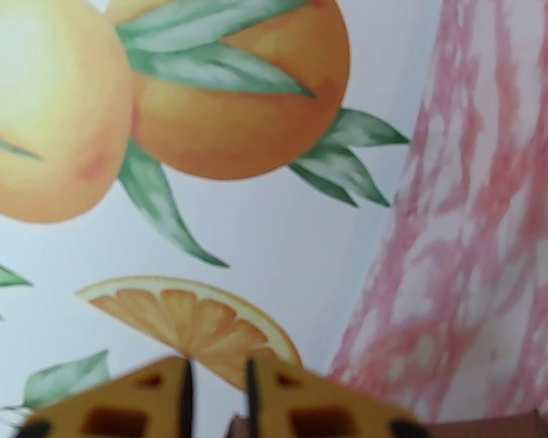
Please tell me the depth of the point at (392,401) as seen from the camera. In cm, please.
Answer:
About 39.6cm.
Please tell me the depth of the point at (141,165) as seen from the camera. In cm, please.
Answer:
About 51.6cm.
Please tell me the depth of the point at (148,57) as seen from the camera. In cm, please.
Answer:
About 46.3cm.
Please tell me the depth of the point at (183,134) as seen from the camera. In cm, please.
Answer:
About 50.1cm.
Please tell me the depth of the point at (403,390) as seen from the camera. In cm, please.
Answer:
About 38.2cm.
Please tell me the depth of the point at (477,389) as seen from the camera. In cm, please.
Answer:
About 27.2cm.
